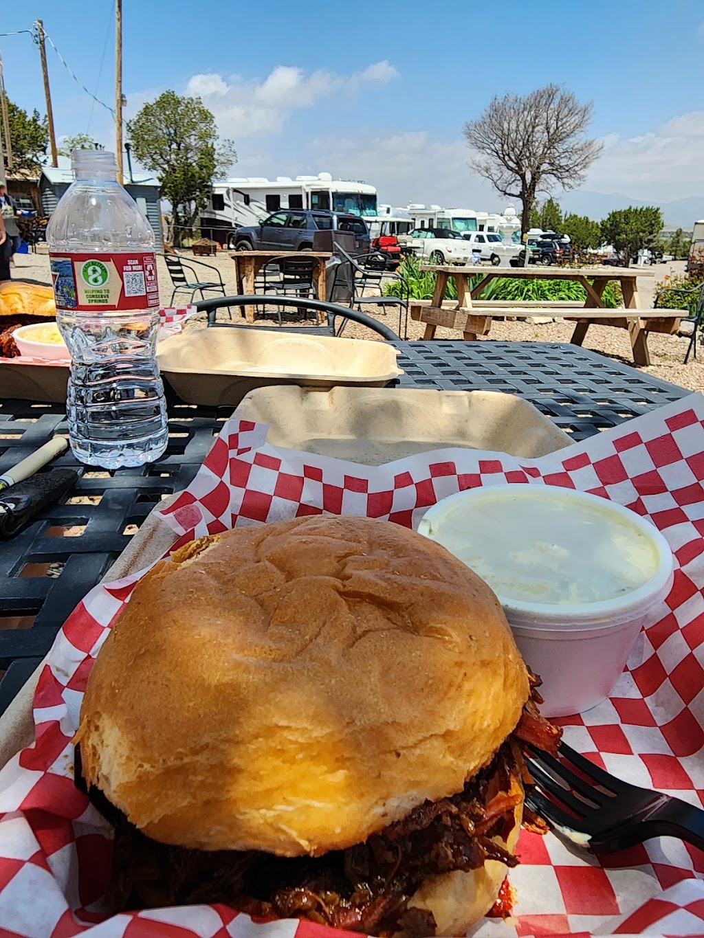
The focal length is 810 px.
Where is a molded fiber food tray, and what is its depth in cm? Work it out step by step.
Pixel: (398, 421)
Edge pixels: (238, 416), (567, 436)
Size in the image = √((567 - 238)² + (436 - 416)²) = 330 px
True size ≈ 16.0 cm
Depth = focal length · true size / size in the image = 810 · 16.0 / 330 = 39.3 cm
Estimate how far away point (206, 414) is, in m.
0.412
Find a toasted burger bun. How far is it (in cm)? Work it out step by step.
Pixel: (300, 688)
Edge pixels: (82, 737), (510, 636)
Size in the image = √((510 - 82)² + (737 - 636)²) = 440 px
True size ≈ 11.3 cm
Depth = focal length · true size / size in the image = 810 · 11.3 / 440 = 20.8 cm
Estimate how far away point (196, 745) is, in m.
0.199
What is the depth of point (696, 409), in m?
0.329
